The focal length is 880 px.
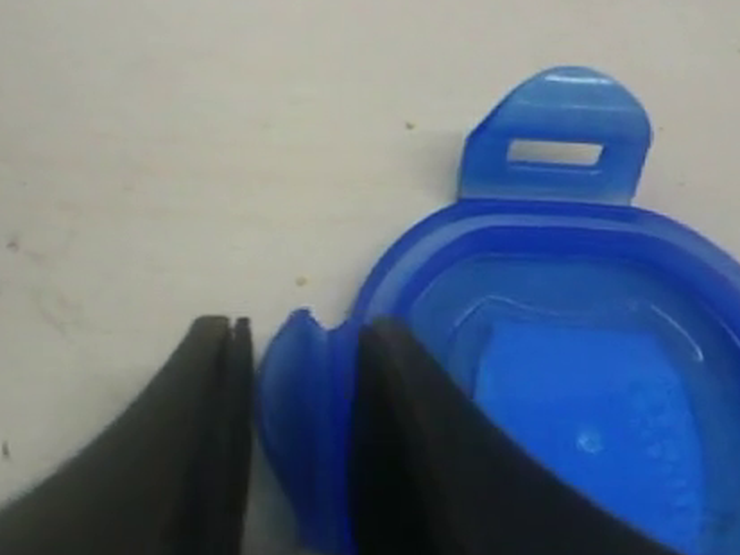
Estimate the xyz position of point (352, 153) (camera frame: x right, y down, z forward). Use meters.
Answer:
(-0.003, -0.023, 0.163)

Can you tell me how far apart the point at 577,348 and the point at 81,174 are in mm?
90

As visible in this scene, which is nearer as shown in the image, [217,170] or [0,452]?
[0,452]

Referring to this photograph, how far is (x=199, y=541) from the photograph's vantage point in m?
0.07

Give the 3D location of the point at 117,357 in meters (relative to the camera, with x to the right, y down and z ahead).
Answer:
(-0.040, 0.013, 0.138)

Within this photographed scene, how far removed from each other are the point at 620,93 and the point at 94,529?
0.12 metres

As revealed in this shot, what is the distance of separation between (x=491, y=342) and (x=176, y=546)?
0.308 ft

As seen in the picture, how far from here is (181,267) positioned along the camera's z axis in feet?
0.48

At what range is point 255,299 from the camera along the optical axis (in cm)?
14.7

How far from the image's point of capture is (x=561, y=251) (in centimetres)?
15.9

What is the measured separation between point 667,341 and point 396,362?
0.07 meters

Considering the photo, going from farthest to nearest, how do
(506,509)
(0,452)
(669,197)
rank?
(669,197), (0,452), (506,509)

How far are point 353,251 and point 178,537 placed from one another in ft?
0.31

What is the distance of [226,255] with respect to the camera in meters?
0.15

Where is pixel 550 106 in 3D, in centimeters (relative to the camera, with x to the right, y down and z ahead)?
(3.1, -3.0, 15.3)

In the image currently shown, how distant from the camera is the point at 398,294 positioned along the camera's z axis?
14.6 centimetres

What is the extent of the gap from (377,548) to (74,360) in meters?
0.06

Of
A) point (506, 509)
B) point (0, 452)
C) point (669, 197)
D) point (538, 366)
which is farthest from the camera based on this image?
point (669, 197)

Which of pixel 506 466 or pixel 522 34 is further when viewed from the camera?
pixel 522 34

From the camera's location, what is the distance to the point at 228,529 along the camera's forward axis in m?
0.10

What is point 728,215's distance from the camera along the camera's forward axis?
17.6cm

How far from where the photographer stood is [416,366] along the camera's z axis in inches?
4.03

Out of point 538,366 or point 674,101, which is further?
point 674,101
